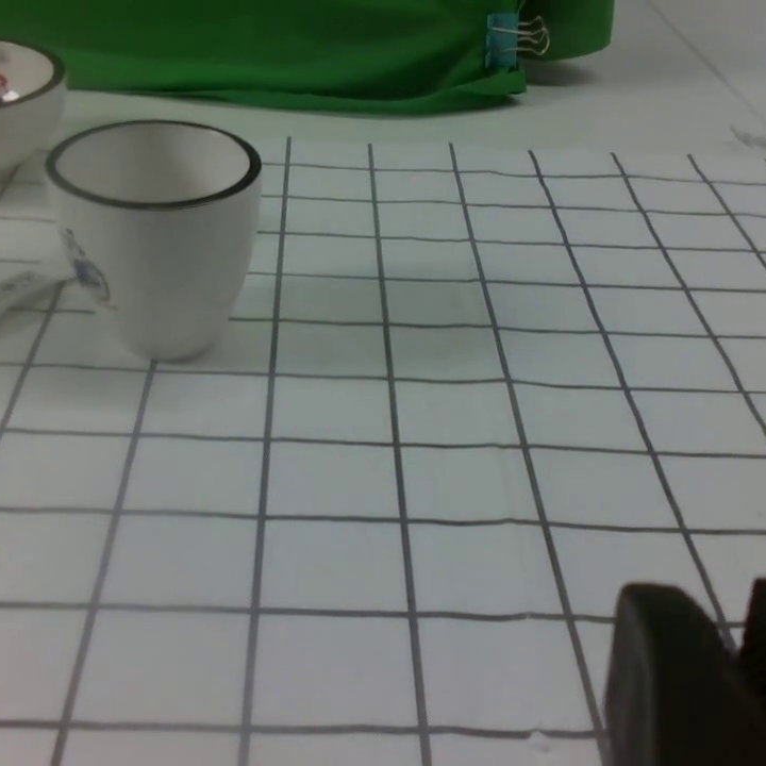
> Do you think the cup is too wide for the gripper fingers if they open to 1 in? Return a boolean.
True
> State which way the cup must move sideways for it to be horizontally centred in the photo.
Right
